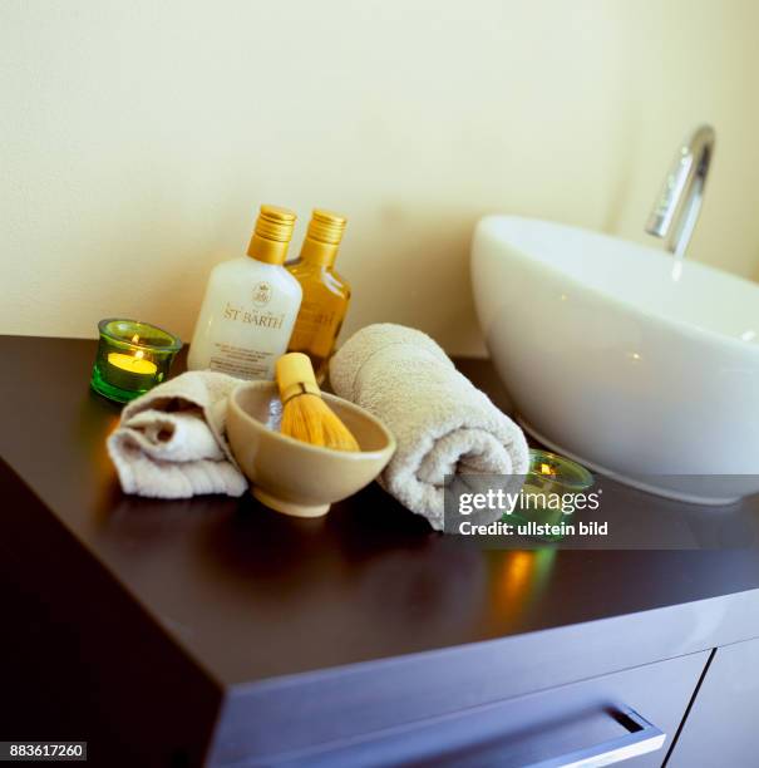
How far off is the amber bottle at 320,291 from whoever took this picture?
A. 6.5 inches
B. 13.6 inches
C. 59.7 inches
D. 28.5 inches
C
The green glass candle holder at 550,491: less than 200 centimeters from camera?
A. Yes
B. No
A
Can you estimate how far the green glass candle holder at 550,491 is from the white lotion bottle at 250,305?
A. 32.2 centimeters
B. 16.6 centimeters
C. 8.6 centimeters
A
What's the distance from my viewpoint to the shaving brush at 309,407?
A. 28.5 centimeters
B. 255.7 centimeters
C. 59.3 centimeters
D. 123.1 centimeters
D
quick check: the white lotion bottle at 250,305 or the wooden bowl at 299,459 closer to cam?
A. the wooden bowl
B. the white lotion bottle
A
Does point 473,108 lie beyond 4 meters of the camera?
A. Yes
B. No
B
